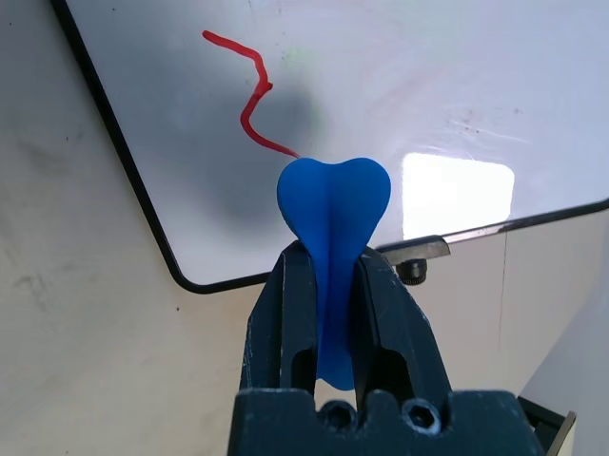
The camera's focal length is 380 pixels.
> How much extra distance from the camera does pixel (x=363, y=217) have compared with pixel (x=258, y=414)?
4.9 centimetres
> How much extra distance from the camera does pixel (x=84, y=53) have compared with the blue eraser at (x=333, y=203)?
2.8 centimetres
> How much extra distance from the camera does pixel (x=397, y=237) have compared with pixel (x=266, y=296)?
8.8 centimetres
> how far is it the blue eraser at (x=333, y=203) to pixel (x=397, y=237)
8.3 centimetres
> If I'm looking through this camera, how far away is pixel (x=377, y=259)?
10.6 centimetres
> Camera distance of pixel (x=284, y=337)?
7.7 centimetres
